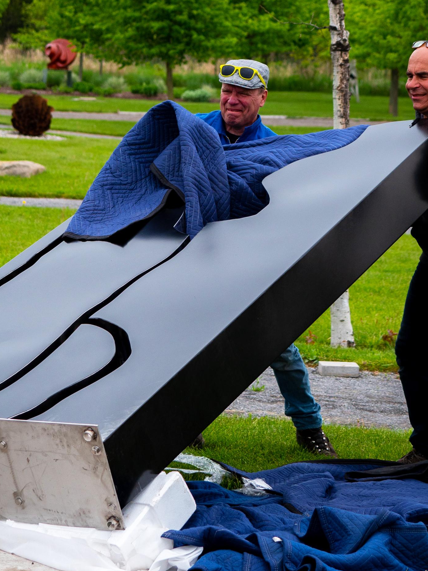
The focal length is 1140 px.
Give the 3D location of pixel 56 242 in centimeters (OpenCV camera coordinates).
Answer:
(-81, -22, 580)

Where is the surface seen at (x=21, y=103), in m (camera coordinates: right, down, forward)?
(-4.52, -4.26, 26.37)

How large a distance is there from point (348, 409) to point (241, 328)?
11.5 ft

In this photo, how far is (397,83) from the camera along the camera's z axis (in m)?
44.5

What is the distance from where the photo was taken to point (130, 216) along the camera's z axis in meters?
5.64

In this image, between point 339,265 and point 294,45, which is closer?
point 339,265

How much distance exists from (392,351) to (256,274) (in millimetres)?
5222

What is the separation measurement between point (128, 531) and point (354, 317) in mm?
7146

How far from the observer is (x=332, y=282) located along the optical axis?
5.03 m

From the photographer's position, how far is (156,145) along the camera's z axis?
5.68 metres

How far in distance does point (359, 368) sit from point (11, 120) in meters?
20.1

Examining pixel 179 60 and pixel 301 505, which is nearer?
pixel 301 505

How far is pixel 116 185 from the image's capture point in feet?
18.9

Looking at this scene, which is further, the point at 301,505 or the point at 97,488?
the point at 301,505

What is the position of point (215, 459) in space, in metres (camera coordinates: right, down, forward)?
(0.01, 0.94, 6.22)

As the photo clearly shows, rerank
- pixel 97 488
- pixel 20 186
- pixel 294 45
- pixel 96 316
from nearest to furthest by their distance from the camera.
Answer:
pixel 97 488 → pixel 96 316 → pixel 20 186 → pixel 294 45

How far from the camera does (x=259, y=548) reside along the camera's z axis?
448 cm

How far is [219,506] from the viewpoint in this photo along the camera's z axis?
4978 millimetres

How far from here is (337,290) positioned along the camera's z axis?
5.05m

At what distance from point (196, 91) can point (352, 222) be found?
129ft

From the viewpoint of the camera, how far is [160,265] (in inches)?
206

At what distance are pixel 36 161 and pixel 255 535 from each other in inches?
687

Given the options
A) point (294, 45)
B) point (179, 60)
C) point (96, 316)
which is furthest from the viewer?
point (294, 45)
